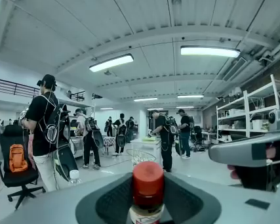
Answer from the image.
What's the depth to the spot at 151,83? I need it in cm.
402.7cm.
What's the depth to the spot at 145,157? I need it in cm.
175.2cm.
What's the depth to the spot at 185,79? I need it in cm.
317.2cm.
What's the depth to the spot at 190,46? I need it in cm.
157.7cm.
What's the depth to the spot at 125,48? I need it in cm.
214.9cm.
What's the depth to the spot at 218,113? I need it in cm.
358.6cm.
